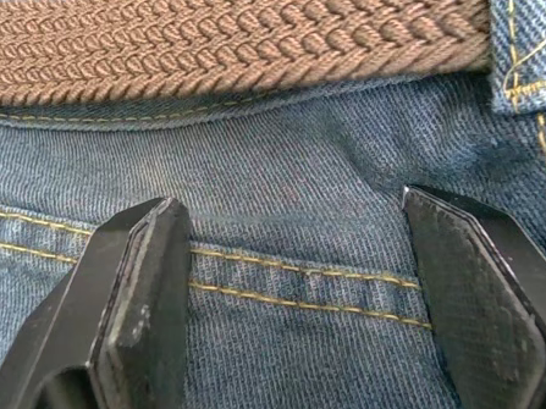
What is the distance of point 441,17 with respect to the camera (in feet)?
0.266

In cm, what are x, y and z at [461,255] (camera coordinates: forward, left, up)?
(7.7, -3.0, -0.8)

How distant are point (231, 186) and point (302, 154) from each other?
0.057ft

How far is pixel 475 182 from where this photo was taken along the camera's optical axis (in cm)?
9.1

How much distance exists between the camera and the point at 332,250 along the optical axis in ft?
0.314

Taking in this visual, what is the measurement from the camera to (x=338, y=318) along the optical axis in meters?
0.091

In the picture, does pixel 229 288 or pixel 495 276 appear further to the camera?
pixel 229 288

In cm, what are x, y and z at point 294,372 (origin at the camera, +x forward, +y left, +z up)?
(9.0, -0.4, -3.1)

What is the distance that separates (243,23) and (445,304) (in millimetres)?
67

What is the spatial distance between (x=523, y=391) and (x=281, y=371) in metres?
0.042

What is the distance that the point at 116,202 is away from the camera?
10.9 centimetres

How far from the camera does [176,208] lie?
0.089m

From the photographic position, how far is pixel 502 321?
6.6 centimetres

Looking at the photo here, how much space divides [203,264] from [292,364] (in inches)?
1.03

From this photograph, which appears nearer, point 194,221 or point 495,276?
point 495,276

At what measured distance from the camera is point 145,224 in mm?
80

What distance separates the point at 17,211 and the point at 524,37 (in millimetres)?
111

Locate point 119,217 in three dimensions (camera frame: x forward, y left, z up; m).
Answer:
(0.082, 0.027, -0.002)

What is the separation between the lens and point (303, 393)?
0.089 meters

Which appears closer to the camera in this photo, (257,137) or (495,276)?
(495,276)
